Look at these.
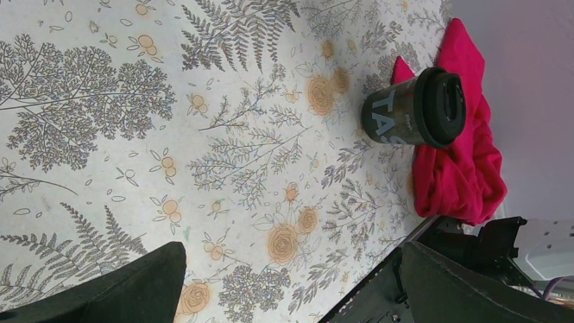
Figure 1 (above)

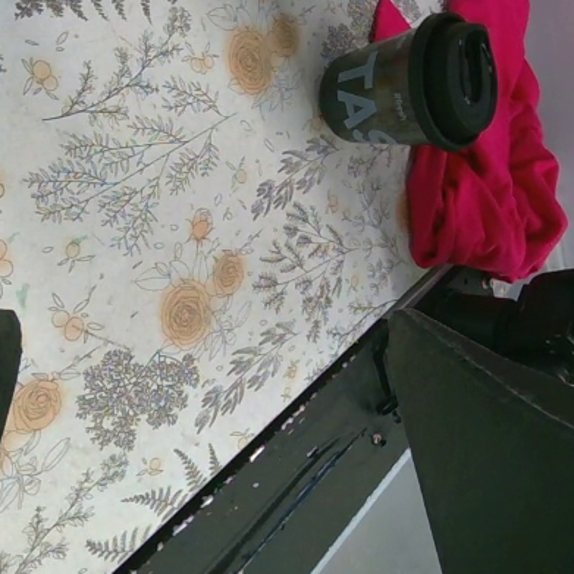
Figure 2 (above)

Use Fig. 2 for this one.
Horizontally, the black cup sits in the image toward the right.
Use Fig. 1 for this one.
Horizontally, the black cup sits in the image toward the right.
